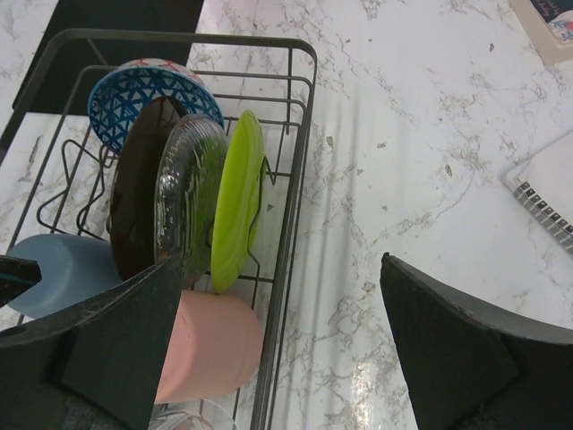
Someone directly behind the camera, looking where it looks, wants to face the spiral notebook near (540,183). Should they turn right or left?
A) right B) left
=> A
Which way, left or right, should the view swing so the shot moves off the spiral notebook and onto the pink cup?
A) right B) left
=> B
Stretching a string straight from the camera to each, which of the book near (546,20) or the pink cup needs more string?
A) the pink cup B) the book
=> B
Suppose the pink cup and the book trade spots. Would the pink cup then be the one farther right in the image?
A) no B) yes
=> B
Are both of these false from the camera's view: 'the book is left of the gripper' and 'the gripper is right of the book'?
A) no B) yes
=> B
If the camera moved only as far as the book is away, would it still fall short of the pink cup?
A) no B) yes
=> A
